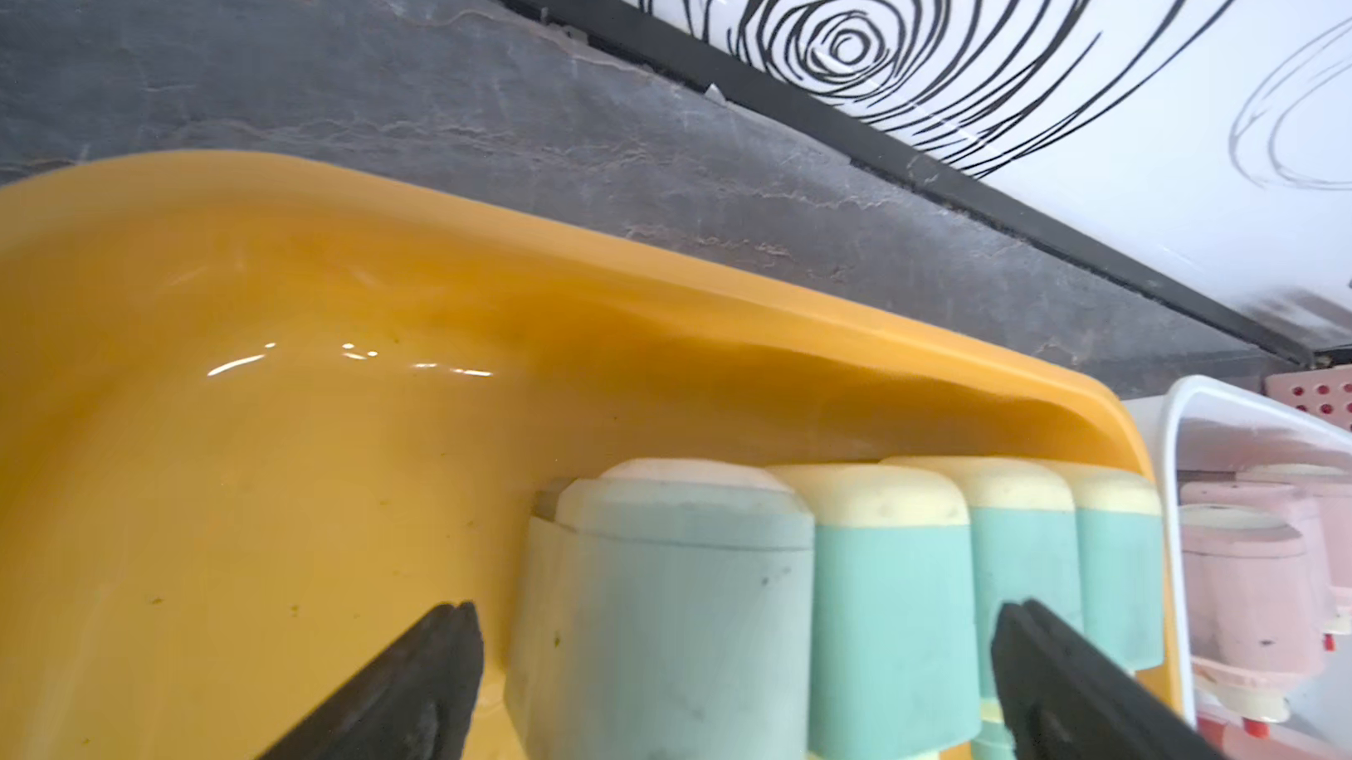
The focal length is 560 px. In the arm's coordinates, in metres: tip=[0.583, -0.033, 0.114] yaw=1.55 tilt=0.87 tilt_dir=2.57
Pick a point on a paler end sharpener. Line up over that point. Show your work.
Paler end sharpener: at (675, 626)
Where the gripper would land: (703, 611)
Gap right in the picture ≈ -0.004 m
Gap up in the picture ≈ -0.002 m
Picture right, in the arm's axes = (cos(yaw), sin(yaw)) = (cos(1.55), sin(1.55)) = (0.021, 1.000)
Picture up, in the arm's axes = (-sin(yaw), cos(yaw)) = (-1.000, 0.021)
Move = gap right × picture right + gap up × picture up = -0.004 × (0.021, 1.000) + (-0.002) × (-1.000, 0.021) = (0.002, -0.004) m
Goal = tip + move = (0.583, -0.033) + (0.002, -0.004) = (0.585, -0.037) m
Length of the move = √(0.002² + (-0.004)²) = 0.004 m
Lined up already (within 0.02 m)? 0.004 < 0.02, so yes
